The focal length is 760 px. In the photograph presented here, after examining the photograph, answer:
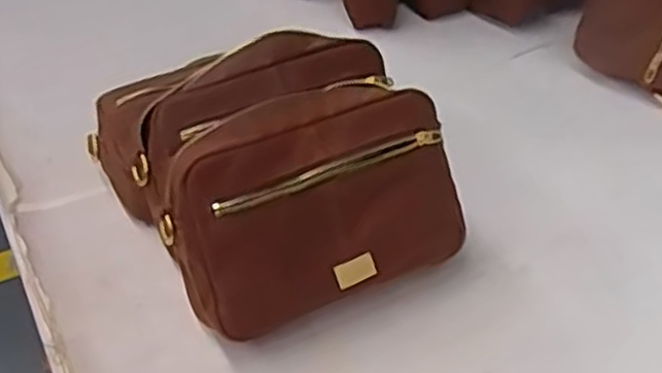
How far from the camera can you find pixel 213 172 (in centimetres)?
43.9

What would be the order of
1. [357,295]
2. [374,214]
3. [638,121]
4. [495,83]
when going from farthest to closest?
[495,83]
[638,121]
[357,295]
[374,214]

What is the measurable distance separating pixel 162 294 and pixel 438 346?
0.194 m

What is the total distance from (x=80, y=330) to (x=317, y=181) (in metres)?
0.197

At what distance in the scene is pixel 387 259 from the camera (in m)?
0.490

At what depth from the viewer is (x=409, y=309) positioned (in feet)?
1.709

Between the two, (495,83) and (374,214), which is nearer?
(374,214)

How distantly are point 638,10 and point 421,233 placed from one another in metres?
0.366

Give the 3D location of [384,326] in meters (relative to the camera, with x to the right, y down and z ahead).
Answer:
(0.036, 0.094, 0.509)

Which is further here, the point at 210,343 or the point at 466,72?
the point at 466,72

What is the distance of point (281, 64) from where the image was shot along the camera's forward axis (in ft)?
1.766

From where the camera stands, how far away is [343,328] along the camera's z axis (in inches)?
20.08

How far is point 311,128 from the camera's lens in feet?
1.557

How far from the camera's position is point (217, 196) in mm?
441

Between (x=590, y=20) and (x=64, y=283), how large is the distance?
537mm

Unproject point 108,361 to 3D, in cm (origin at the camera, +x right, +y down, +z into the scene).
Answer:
(-14.6, 11.5, 49.3)

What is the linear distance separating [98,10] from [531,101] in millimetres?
972

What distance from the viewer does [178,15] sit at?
1492 millimetres

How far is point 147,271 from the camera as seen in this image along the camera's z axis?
0.555 m

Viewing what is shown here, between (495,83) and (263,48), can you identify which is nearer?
(263,48)

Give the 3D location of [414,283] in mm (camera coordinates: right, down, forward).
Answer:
(59, 69, 540)

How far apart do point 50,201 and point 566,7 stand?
588 mm

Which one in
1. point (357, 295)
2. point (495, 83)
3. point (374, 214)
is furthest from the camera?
point (495, 83)
